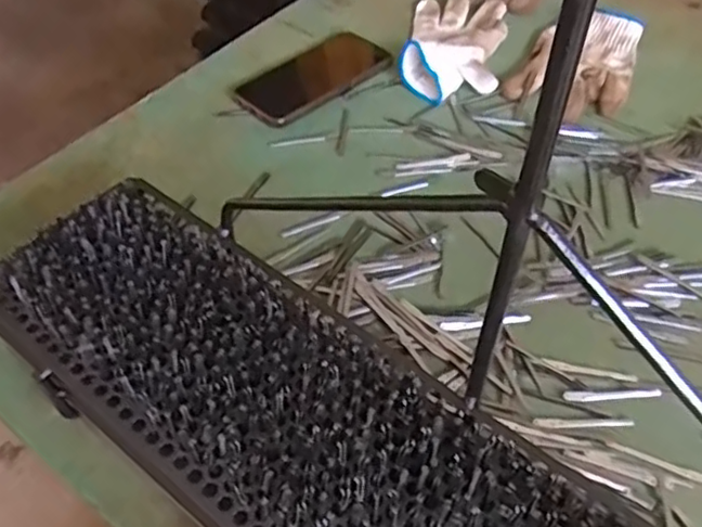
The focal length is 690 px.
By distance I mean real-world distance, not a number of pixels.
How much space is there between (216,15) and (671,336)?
4.769ft

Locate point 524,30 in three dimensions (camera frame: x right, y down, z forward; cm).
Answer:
(20.5, -27.4, 80.7)

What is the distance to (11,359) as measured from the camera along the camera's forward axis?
49.9cm

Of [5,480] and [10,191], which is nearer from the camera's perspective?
[10,191]

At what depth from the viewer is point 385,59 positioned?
73.9 cm

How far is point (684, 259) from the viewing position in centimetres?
55.8

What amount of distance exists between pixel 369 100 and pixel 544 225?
0.449 metres

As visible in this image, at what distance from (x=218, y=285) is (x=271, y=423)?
0.103 meters

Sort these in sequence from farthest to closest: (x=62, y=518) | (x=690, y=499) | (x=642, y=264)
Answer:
(x=62, y=518)
(x=642, y=264)
(x=690, y=499)

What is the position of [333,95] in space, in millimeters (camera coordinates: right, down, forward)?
(-18, -169, 692)

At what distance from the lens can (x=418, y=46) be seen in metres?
0.681

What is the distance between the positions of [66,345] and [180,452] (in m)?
0.107

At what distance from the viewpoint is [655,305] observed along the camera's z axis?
20.57 inches

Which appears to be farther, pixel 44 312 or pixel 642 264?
pixel 642 264

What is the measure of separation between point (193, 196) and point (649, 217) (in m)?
0.398

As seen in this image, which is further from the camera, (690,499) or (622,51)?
(622,51)

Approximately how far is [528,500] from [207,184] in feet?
1.310

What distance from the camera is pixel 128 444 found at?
39.0 cm

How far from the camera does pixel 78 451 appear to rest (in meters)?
0.453

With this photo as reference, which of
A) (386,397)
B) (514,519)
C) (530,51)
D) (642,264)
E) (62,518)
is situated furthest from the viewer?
(62,518)

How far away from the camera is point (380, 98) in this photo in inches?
27.56

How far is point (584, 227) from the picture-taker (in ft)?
1.893

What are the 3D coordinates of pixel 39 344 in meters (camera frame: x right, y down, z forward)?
(-0.195, 0.050, 0.428)
